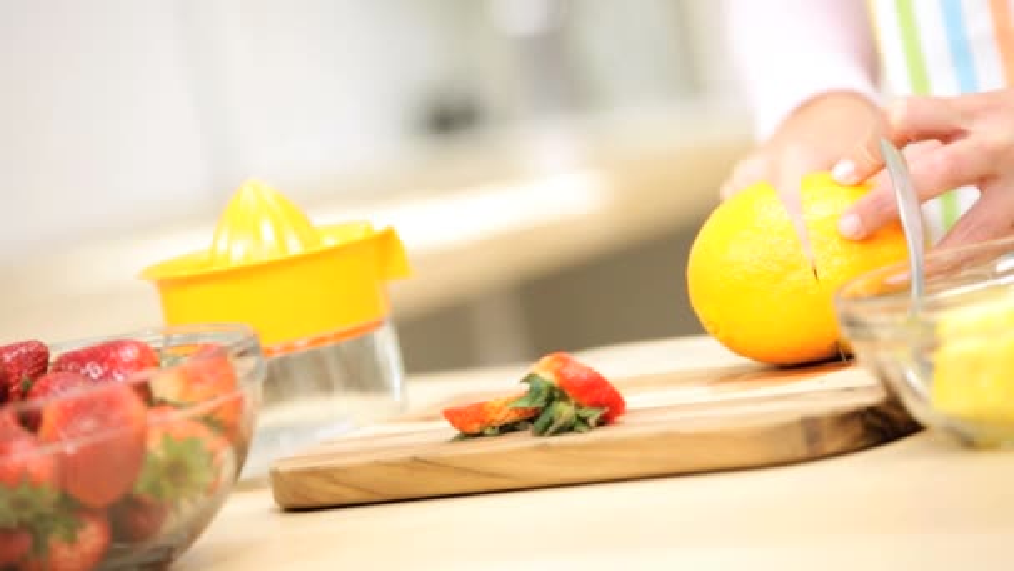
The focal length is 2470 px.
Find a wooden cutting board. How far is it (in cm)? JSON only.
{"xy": [621, 448], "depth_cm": 87.7}
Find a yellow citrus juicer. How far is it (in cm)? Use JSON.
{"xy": [299, 314], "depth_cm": 106.8}
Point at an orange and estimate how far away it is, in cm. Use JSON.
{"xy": [779, 271], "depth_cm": 97.7}
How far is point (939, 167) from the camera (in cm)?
100.4
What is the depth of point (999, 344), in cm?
79.5
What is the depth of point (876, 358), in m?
0.825
